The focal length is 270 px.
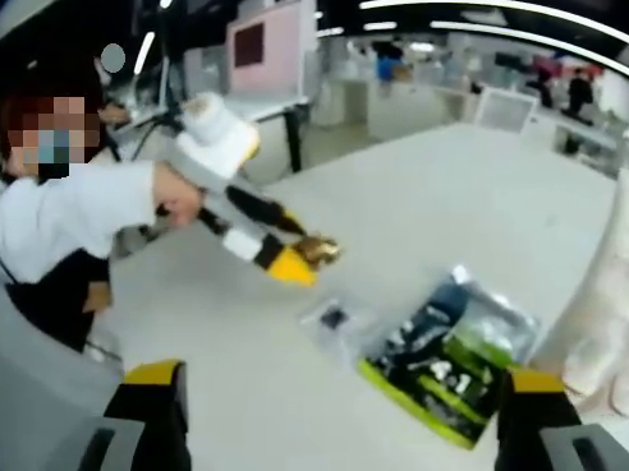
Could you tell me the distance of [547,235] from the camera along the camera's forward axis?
0.30 m

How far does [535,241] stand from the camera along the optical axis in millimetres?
295

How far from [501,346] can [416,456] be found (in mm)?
124

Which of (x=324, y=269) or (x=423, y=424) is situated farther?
(x=324, y=269)

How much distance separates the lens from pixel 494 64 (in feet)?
7.84

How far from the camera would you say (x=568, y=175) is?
0.48m

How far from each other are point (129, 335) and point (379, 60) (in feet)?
9.89

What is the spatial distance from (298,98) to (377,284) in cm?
42.7

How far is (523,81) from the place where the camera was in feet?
7.26

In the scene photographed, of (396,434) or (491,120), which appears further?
(491,120)

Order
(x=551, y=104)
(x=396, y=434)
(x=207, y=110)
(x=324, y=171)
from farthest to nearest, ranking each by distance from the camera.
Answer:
1. (x=551, y=104)
2. (x=324, y=171)
3. (x=207, y=110)
4. (x=396, y=434)

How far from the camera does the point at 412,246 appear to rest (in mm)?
318

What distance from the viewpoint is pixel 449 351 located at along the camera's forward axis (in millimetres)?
194

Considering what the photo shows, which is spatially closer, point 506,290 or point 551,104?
point 506,290

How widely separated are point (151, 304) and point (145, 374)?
24.3 centimetres

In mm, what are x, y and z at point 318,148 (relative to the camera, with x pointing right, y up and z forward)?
(34, 866, 2615)

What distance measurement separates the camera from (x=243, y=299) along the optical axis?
279mm

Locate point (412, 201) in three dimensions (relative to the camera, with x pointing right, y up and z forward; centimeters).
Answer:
(15.4, 5.6, 40.9)

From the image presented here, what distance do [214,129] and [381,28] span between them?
169.92 inches

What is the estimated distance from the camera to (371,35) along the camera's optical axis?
3.25 metres

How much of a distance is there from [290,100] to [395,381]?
52.5 centimetres

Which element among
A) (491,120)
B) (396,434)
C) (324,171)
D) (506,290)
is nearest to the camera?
(396,434)

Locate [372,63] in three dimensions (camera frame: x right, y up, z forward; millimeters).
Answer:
(575, 1876, 2463)
